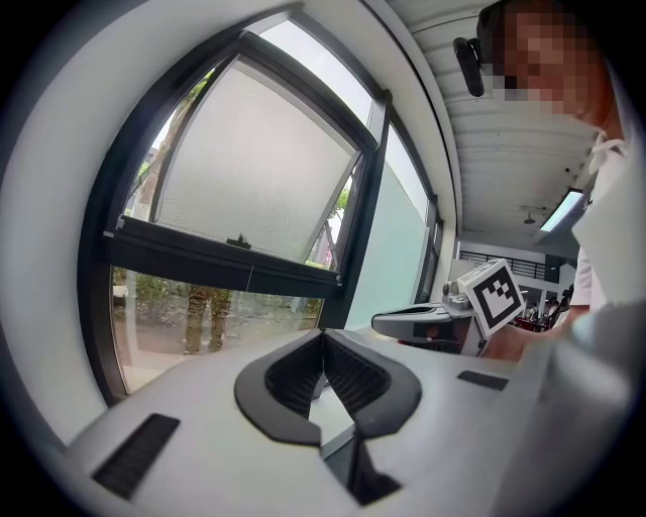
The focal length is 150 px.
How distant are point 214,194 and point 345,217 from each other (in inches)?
25.14

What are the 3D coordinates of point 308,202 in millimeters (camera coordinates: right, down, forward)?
(-72, -305, 816)

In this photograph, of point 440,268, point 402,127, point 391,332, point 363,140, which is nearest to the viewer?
point 391,332

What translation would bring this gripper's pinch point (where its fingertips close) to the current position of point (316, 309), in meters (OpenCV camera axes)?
(-0.036, 0.243, 0.726)

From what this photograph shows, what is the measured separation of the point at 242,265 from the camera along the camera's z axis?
1.372 ft

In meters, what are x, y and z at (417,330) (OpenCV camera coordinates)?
(0.112, 0.086, 0.150)

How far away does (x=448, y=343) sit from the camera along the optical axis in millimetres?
130

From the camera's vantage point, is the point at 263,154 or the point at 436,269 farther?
the point at 436,269

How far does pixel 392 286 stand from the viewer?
1400mm

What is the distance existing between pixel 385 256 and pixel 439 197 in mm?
1787

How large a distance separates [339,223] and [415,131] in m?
1.339

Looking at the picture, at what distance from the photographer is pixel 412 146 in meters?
1.273

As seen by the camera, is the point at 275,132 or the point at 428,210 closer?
the point at 275,132

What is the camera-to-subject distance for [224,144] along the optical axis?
0.478m

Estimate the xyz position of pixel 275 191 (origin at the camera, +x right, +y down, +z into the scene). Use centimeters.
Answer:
(-22.4, -32.0, 68.9)

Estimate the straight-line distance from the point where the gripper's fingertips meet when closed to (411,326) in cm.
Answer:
11.1

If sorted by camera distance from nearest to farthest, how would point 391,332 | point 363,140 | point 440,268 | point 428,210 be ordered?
point 391,332, point 363,140, point 428,210, point 440,268

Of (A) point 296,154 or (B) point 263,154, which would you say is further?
(A) point 296,154

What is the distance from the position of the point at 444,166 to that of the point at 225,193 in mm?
2169

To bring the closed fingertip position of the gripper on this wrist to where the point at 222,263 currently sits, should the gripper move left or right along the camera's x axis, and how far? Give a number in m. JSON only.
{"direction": "left", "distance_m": 0.281}

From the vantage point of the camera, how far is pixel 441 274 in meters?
2.439

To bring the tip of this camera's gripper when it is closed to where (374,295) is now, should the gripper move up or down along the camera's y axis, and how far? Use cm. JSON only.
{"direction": "down", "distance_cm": 26.2}

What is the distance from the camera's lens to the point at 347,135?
681 mm

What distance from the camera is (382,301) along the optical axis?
1311 mm

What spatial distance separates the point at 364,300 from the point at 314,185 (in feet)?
2.862

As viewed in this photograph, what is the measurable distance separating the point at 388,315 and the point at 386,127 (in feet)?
3.710

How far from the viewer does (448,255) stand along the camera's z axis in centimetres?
241.1
